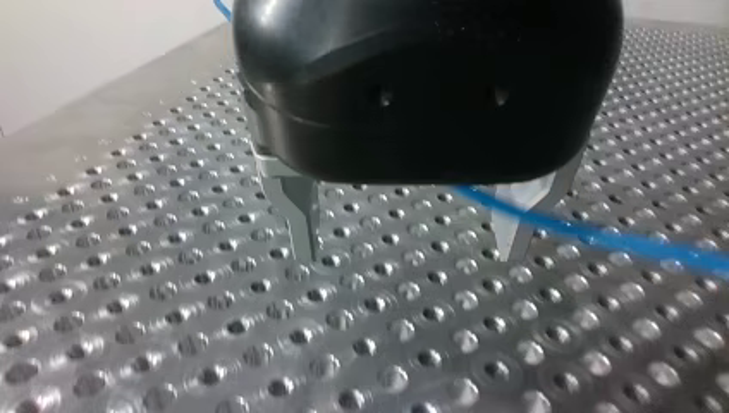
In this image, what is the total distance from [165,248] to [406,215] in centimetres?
9.8

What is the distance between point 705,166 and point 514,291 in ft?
0.572

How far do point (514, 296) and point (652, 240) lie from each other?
3.12 inches

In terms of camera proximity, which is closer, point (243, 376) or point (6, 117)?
point (243, 376)

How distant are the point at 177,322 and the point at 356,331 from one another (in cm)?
5.6

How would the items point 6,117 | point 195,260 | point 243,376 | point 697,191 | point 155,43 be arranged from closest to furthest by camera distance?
1. point 243,376
2. point 195,260
3. point 697,191
4. point 155,43
5. point 6,117

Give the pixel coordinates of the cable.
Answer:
[619,241]

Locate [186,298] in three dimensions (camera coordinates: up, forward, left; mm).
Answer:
(-25, 173, 61)

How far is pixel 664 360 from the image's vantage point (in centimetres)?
16.4

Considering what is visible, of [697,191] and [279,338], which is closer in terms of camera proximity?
[279,338]

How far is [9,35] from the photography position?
130.4 cm

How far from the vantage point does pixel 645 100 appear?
37.5cm

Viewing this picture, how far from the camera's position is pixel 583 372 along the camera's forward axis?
15.8 cm

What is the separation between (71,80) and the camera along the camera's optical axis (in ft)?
4.402

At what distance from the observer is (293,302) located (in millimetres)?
175

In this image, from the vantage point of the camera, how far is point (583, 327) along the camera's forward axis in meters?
0.174

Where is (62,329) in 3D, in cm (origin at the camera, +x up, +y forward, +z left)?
(-3.2, 15.9, 9.3)

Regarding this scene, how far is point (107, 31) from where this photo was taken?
1.250 meters
